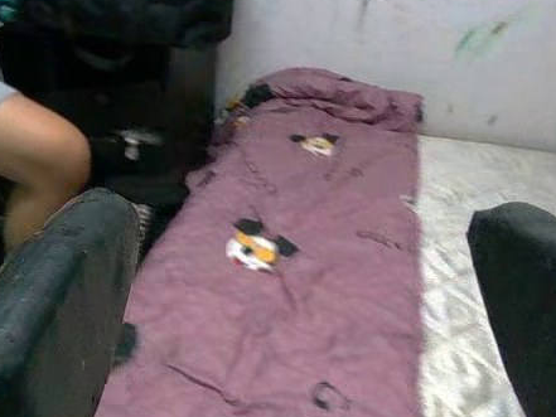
the spot at (448, 258) or the spot at (424, 106) nearer to camera
Answer: The spot at (448, 258) is closer.
Verify: the spot at (425, 325) has smaller depth from the camera than the spot at (93, 61).
Answer: Yes.
How far does the spot at (333, 203) lie from the point of view of this shot (m)?
Answer: The spot at (333, 203) sits about 0.96m away.
What's the depth to the spot at (216, 29) (m)?
Answer: Roughly 1.08m from the viewpoint.
If you measured straight from the spot at (216, 29) to the spot at (333, 203) with a ruler, what would you get (m)?
Answer: 0.45m or so.
Taking depth into account, what's the distance between the spot at (93, 61) and the spot at (425, 325) (m)?
Answer: Roughly 0.82m in a straight line.
Measure the straight-line distance from the spot at (448, 258) to the spot at (472, 180). Report lengths in m.
Answer: About 0.37m, straight-line.
